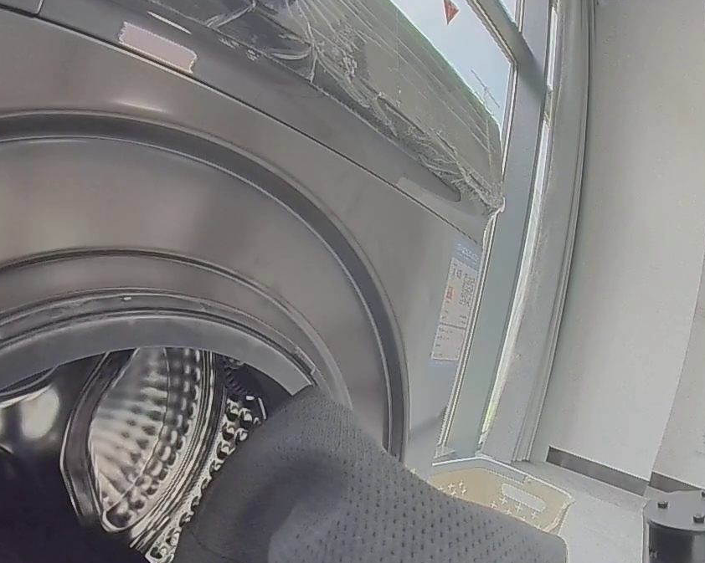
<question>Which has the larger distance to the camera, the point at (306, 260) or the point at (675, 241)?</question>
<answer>the point at (675, 241)</answer>
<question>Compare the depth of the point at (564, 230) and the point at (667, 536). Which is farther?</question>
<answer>the point at (564, 230)</answer>
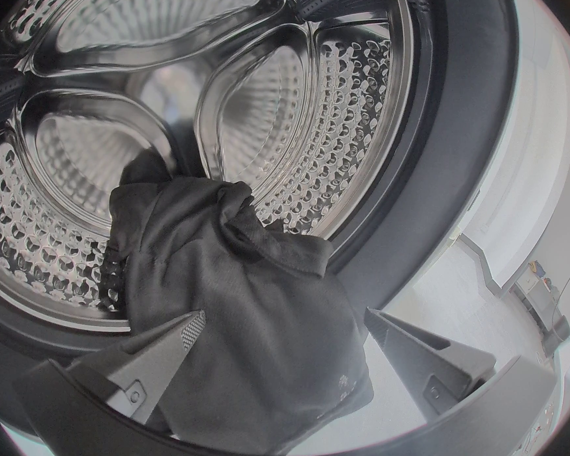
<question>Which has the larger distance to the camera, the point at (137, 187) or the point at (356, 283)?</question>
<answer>the point at (137, 187)</answer>
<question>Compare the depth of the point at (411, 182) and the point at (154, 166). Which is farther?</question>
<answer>the point at (154, 166)</answer>
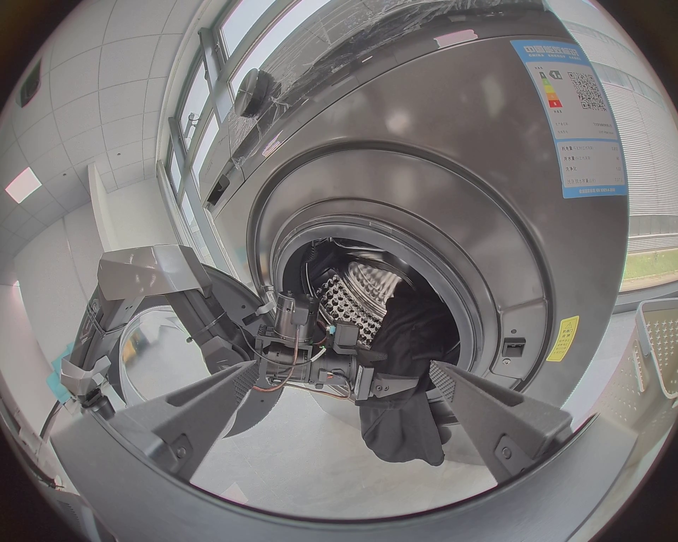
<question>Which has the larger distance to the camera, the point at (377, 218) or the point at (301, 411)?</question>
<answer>the point at (301, 411)</answer>
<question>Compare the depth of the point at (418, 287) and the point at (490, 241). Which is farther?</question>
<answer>the point at (418, 287)</answer>
